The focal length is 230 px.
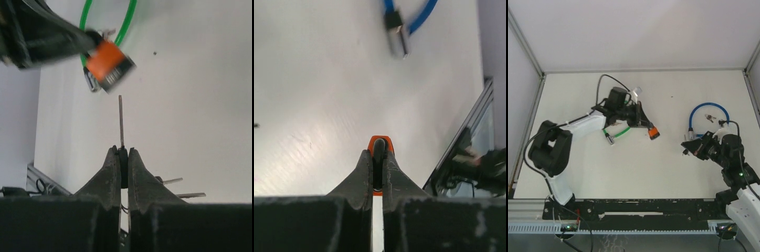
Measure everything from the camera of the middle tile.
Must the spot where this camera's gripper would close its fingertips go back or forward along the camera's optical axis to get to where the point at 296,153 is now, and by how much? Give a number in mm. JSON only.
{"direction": "forward", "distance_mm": 83}

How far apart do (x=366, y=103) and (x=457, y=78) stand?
29.9cm

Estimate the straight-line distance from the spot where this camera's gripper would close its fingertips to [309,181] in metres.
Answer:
0.133

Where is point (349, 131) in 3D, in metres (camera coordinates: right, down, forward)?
(-0.038, 0.008, 0.283)

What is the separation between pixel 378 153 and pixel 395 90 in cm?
22.6

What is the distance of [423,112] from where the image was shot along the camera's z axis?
0.414m

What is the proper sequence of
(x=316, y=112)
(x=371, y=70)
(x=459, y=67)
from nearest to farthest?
(x=316, y=112) → (x=371, y=70) → (x=459, y=67)

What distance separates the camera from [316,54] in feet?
0.763

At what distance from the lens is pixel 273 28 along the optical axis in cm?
19.7

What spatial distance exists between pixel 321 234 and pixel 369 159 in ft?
0.288

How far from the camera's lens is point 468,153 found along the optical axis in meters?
0.513

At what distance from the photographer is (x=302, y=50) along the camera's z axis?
221 mm

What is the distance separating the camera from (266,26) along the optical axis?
0.193m

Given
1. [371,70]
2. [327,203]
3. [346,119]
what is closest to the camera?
[327,203]

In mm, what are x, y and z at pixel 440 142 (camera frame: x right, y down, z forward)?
(132, 36, 490)

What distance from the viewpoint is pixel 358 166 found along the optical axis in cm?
11.0

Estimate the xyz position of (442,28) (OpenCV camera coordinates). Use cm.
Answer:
(11.9, -18.5, 42.5)

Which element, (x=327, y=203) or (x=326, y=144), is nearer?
(x=327, y=203)

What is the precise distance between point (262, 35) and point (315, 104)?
7.9cm

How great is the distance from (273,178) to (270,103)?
2.85 inches

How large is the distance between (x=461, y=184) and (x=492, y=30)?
16.26 inches

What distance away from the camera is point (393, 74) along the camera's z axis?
0.334 metres

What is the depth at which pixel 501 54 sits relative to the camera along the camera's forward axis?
614 mm

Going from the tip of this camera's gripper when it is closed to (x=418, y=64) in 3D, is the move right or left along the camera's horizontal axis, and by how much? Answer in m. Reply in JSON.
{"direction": "right", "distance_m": 0.065}

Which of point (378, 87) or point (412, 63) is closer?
point (378, 87)

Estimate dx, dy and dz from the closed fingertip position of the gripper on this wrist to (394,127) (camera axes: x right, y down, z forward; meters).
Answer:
(0.023, -0.016, 0.203)

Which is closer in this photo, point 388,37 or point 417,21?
point 388,37
